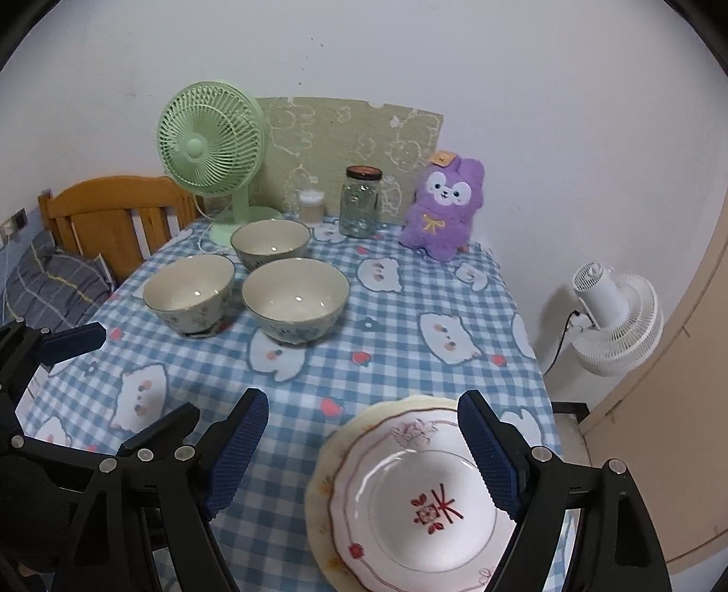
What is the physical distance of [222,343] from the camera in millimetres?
337

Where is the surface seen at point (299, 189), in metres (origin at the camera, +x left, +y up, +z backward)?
(0.148, 0.249, -0.638)

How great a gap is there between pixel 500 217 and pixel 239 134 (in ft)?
1.881

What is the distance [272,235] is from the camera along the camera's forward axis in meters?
0.472

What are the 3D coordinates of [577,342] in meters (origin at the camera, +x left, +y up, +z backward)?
(-0.546, -0.107, -0.594)

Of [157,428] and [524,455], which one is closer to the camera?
[524,455]

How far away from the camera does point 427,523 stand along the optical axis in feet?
0.587

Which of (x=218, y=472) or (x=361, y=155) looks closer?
(x=218, y=472)

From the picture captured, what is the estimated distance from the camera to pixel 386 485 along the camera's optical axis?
205mm

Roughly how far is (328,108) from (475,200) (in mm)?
356

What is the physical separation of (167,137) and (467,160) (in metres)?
0.566

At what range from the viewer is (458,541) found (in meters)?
0.165

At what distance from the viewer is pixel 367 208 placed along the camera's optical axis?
55.1cm

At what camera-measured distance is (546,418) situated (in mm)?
295

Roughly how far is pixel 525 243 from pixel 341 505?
2.311 feet

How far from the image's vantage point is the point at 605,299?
1.612ft

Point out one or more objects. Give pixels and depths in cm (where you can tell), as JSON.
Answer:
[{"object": "white fan", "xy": [616, 318]}, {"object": "cream plate", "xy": [320, 489], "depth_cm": 18.4}, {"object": "red motif", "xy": [422, 508], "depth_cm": 19.0}]

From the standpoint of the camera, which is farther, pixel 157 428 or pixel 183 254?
pixel 183 254
